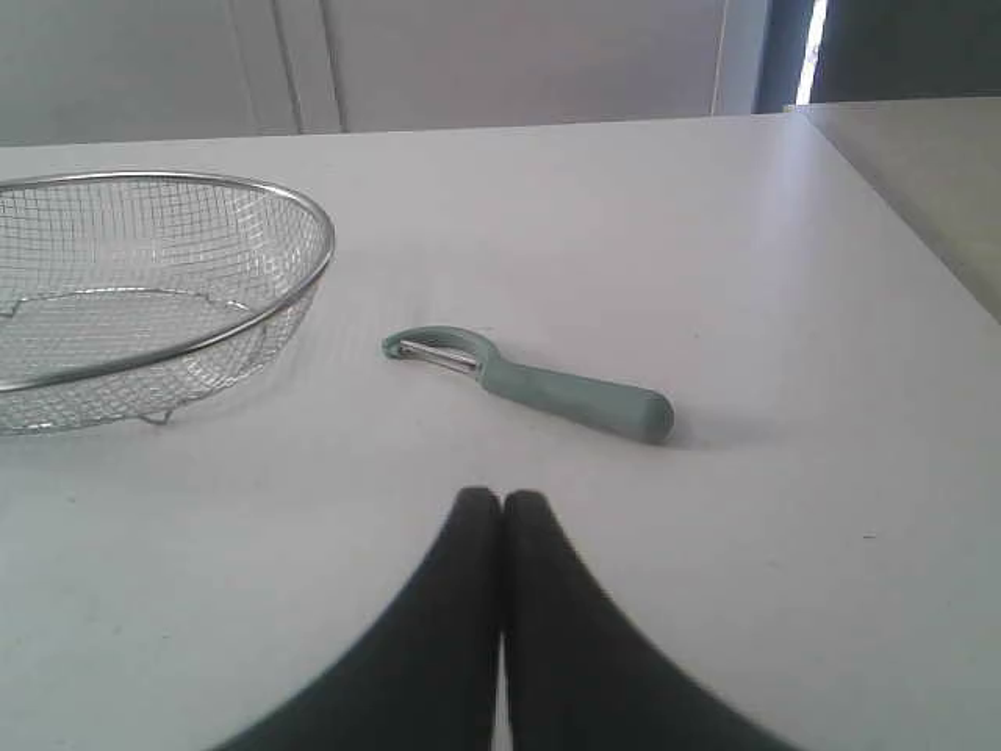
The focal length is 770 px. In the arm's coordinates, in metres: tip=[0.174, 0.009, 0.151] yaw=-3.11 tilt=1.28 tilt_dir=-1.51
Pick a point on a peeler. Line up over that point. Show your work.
Peeler: pixel (540, 387)
Where the gripper would land: below the image
Offset right in the image ≈ 0.012 m
Offset up in the image ≈ 0.211 m
Image right, in the arm's axes = (cos(yaw), sin(yaw)) = (cos(-3.11), sin(-3.11)) = (-1.000, -0.032)
Image up, in the arm's axes = (-sin(yaw), cos(yaw)) = (0.032, -1.000)
Move = offset right × image right + offset up × image up = 0.012 × (-1.000, -0.032) + 0.211 × (0.032, -1.000) = (-0.005, -0.211) m
Goal = tip + move = (0.174, 0.009) + (-0.005, -0.211) = (0.169, -0.202) m
Length of the move = √((-0.005)² + (-0.211)²) = 0.211 m
Already lined up (within 0.02 m)? 0.211 ≥ 0.02, so no
